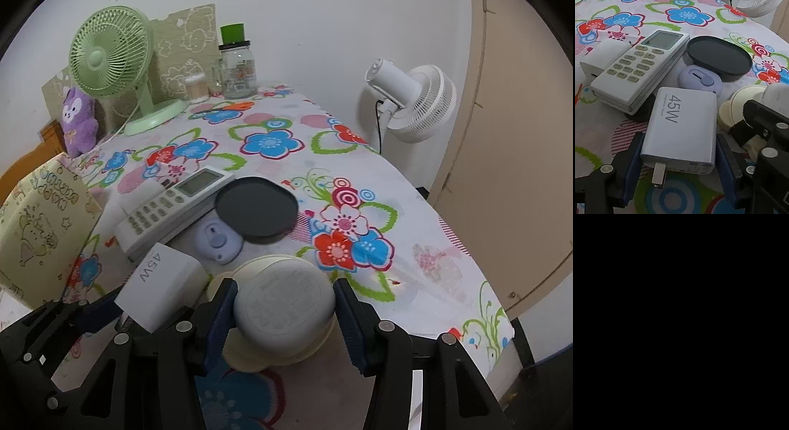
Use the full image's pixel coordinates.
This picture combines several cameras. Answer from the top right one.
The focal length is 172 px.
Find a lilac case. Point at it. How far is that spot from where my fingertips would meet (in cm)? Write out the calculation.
Where the fingertips would meet: pixel (677, 137), depth ~ 13.1 cm
Lilac case: pixel (700, 80), depth ~ 16.0 cm
Ahead = object depth - fingertip depth = 16.0 - 13.1 = 2.9 cm
Right of the fingertips ~ 2.1 cm
Down from the fingertips ~ -4.6 cm
Total distance = sqrt(ahead**2 + right**2 + down**2) = sqrt(2.9**2 + 2.1**2 + (-4.6)**2) = 5.8 cm
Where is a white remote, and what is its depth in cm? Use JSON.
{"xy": [643, 67], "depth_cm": 14.4}
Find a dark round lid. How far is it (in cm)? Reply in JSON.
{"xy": [718, 59], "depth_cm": 17.4}
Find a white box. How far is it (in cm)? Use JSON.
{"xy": [603, 59], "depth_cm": 15.5}
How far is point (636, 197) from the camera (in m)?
0.100
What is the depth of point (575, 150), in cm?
11.7
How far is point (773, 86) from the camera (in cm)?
12.3
